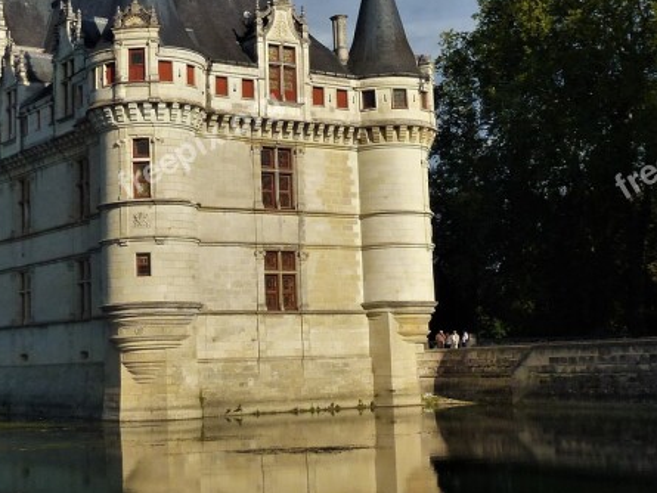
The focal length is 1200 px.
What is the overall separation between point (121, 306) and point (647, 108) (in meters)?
15.2

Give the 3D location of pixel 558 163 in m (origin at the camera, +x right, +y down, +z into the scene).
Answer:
(7.29, -2.66, 38.85)

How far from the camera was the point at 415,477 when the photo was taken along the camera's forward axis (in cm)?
1710

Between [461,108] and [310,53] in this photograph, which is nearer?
[310,53]

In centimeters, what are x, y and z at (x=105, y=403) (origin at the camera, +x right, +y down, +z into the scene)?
(-533, 376, 2865)

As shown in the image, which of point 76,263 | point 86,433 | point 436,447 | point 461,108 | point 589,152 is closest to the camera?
point 436,447

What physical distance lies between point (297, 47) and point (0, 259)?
11438mm

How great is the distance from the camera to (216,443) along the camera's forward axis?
23.1 meters

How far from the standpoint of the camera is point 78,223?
1233 inches

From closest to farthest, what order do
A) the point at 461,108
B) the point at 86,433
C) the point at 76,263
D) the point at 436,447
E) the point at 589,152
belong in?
the point at 436,447 < the point at 86,433 < the point at 76,263 < the point at 589,152 < the point at 461,108

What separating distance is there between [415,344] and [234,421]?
649cm

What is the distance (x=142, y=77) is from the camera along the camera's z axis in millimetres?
28277

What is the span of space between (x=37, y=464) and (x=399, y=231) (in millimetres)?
14943

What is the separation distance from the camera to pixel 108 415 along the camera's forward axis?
28448 millimetres

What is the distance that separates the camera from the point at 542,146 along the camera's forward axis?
3850 centimetres

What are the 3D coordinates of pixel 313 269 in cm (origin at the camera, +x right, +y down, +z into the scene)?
(-40, 60, 3211)

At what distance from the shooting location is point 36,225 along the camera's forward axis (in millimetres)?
33779

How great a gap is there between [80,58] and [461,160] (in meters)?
17.5

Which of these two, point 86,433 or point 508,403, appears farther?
point 508,403

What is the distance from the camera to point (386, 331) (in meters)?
32.6

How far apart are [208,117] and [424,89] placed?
21.6 feet

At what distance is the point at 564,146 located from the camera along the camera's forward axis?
37.9 meters

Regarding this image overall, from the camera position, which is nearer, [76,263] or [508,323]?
[76,263]
